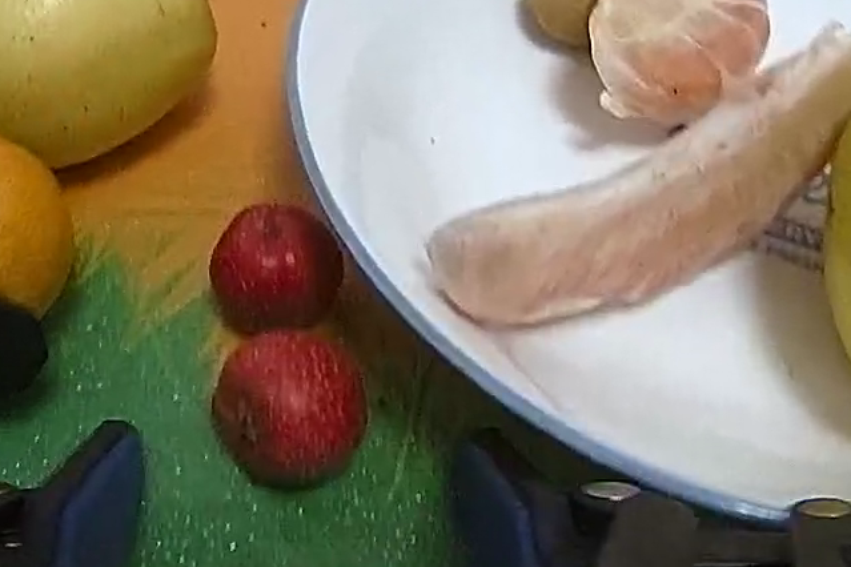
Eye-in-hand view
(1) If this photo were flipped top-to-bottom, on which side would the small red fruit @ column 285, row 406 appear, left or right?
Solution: Left
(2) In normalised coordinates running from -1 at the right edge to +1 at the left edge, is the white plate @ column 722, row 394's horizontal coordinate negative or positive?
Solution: Negative
